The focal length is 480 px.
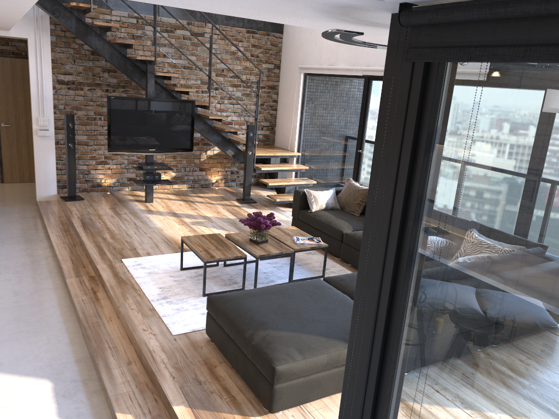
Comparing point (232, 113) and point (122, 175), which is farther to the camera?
point (232, 113)

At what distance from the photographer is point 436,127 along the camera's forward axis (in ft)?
3.85

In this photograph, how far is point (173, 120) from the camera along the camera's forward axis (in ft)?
22.4

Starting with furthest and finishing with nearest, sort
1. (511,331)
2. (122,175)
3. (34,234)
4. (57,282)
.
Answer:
(122,175)
(34,234)
(57,282)
(511,331)

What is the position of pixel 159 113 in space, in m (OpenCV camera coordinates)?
(-1.66, -1.43, 6.69)

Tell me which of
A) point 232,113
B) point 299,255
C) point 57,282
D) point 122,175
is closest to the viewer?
point 57,282

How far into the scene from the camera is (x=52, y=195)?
23.6ft

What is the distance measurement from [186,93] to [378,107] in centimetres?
273

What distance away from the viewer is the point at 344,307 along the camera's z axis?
135 inches

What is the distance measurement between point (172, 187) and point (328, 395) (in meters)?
5.76

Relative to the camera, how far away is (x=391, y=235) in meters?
1.29

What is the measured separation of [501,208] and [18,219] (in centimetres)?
680

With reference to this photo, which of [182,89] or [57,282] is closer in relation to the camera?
[57,282]

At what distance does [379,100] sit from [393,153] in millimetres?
5569

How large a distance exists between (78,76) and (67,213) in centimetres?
205

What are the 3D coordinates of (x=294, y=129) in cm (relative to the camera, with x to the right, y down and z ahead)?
(26, -149, 825)

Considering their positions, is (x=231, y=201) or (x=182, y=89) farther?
(x=231, y=201)

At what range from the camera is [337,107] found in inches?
288

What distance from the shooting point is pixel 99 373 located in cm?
327

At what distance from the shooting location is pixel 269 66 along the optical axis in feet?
27.5

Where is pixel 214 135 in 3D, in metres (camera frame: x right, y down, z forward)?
(-1.03, -1.30, 7.72)

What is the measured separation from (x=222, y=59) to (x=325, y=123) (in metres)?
1.84

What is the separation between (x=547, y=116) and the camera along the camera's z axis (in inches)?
37.0
